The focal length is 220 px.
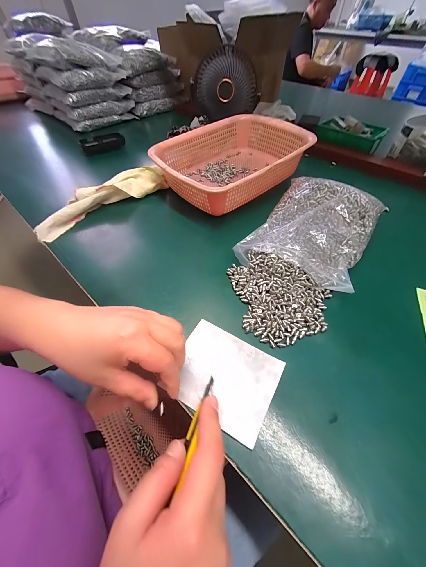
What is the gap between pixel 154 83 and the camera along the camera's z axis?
2.398ft

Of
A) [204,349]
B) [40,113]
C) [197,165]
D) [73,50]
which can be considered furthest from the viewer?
[40,113]

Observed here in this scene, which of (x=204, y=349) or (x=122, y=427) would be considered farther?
(x=122, y=427)

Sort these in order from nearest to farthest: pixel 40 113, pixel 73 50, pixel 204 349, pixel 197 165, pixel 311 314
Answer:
1. pixel 204 349
2. pixel 311 314
3. pixel 197 165
4. pixel 73 50
5. pixel 40 113

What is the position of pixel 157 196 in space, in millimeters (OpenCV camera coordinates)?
(-117, -184, 461)

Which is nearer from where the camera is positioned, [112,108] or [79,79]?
[79,79]

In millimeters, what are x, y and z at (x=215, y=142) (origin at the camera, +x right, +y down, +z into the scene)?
(6, -332, 515)

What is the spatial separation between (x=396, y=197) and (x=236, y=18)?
2.175 feet

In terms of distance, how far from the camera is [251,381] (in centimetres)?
23.1

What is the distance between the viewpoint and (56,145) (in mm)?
827

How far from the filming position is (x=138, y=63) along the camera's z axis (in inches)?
26.16

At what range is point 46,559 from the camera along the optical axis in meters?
0.146

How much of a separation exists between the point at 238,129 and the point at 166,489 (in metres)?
0.646

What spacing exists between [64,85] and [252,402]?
2.894 ft

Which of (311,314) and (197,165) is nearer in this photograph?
(311,314)

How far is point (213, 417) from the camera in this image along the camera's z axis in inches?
6.74

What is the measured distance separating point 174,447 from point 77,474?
0.106m

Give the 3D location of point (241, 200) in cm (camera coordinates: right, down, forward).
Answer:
(5.3, -15.3, 40.4)

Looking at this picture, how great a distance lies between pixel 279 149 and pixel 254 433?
551 millimetres

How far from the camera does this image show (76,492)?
19.0 cm

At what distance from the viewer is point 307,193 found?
0.364 m

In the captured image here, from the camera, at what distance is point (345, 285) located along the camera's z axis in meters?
0.294

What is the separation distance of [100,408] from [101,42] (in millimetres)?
1027
